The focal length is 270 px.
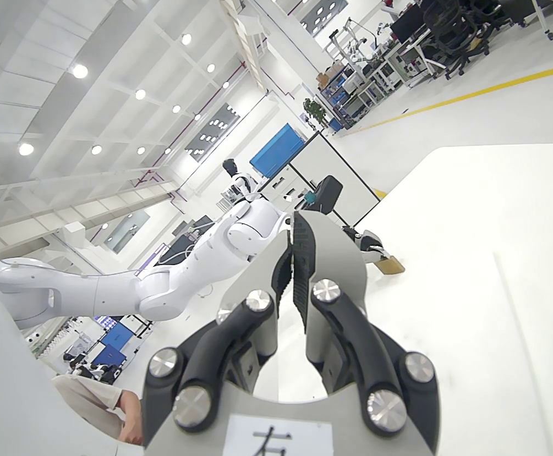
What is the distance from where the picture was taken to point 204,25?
4205 mm

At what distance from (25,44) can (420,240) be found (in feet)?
12.627

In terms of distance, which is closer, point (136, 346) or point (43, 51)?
point (43, 51)

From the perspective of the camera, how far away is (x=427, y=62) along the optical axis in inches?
140.46

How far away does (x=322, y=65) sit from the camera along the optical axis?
472.3cm

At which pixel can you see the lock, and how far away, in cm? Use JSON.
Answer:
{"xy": [389, 265], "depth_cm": 43.2}

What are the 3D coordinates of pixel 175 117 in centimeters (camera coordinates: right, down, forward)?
(-210.8, -235.7, 556.5)

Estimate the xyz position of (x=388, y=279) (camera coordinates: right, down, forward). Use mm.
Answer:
(190, 84, 438)

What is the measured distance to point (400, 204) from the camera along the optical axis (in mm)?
578

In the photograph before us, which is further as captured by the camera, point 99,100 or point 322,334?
point 99,100

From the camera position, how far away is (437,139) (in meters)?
2.409

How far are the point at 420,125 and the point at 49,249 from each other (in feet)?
18.787

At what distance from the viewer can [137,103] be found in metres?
4.361

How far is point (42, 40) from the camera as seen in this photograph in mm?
2500

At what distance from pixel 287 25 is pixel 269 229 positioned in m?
5.278

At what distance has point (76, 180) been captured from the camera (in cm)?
444.5

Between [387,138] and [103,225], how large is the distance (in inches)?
215.65

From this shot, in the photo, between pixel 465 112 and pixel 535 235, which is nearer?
pixel 535 235
